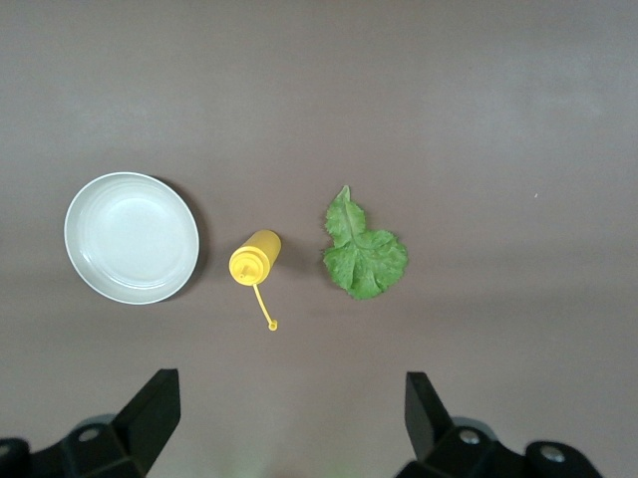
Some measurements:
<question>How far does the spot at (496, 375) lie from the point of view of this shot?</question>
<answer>625 mm.</answer>
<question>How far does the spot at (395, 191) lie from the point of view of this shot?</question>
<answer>571 mm.</answer>
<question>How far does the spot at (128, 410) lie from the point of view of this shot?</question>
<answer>119 mm.</answer>
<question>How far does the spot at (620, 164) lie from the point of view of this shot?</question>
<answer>559 mm.</answer>
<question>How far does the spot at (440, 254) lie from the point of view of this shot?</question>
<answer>588 mm.</answer>
